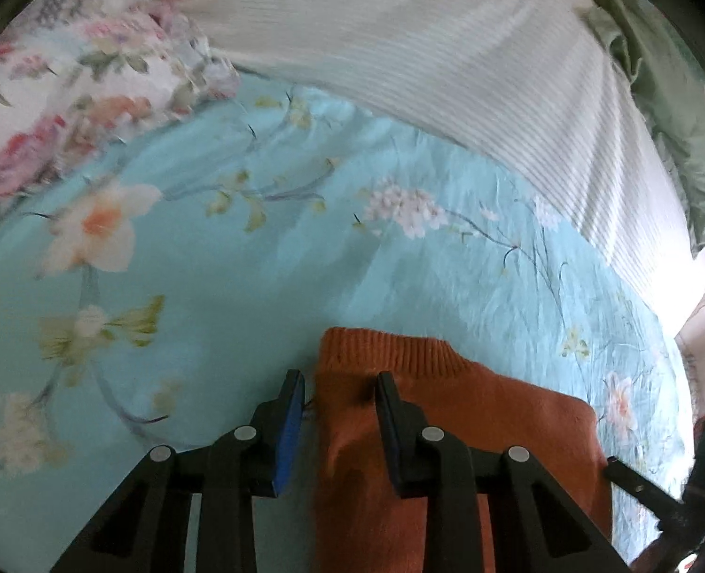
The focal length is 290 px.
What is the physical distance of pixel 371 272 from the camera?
0.19 metres

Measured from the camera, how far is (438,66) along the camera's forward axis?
25.7cm

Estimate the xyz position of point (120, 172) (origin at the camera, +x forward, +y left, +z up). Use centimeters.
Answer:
(16.7, 18.6, 9.7)

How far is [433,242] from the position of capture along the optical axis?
8.94 inches

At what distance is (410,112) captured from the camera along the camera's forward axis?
0.31m

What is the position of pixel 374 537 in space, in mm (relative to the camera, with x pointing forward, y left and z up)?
(79, -10, -95)

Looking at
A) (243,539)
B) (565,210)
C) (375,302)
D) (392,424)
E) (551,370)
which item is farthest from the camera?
(565,210)

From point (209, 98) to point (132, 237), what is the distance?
19.6 centimetres

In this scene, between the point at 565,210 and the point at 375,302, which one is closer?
the point at 375,302

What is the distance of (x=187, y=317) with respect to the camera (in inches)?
5.39

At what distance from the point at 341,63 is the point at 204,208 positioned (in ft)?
0.82

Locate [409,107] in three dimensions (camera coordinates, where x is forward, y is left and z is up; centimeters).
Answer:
(30.5, -7.1, 22.1)

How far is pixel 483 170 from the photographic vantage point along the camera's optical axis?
310 millimetres

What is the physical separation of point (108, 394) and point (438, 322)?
0.670ft

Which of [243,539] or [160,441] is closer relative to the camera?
[243,539]

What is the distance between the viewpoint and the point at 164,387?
0.11 m

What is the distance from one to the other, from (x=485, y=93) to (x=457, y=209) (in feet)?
0.56

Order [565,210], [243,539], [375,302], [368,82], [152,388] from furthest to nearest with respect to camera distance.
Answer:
[565,210], [368,82], [375,302], [152,388], [243,539]

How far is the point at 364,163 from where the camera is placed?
0.25 m

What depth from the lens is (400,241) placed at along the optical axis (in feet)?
0.70

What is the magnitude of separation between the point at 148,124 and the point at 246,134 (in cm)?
10.8

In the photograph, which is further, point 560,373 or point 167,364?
point 560,373

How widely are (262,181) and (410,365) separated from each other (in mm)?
165
